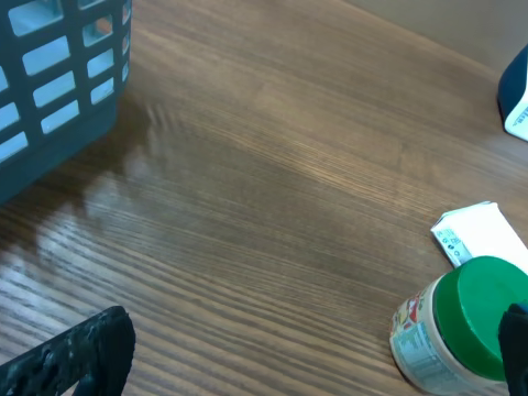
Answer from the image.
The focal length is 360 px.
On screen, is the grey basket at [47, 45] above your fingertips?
Yes.
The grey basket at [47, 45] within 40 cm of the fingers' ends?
Yes
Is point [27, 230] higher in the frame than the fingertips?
Yes.
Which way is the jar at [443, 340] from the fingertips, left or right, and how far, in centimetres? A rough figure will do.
About 7 cm right, I think.
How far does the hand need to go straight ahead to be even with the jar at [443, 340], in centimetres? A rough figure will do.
Estimated 7 cm.
